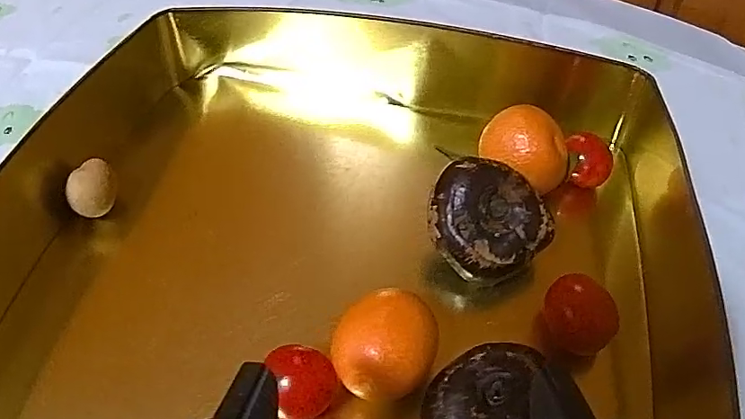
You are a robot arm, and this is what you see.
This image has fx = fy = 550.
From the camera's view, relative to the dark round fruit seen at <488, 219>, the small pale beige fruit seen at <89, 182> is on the left.
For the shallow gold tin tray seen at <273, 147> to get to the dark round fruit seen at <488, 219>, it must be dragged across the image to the right.
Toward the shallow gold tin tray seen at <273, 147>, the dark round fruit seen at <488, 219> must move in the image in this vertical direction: up.
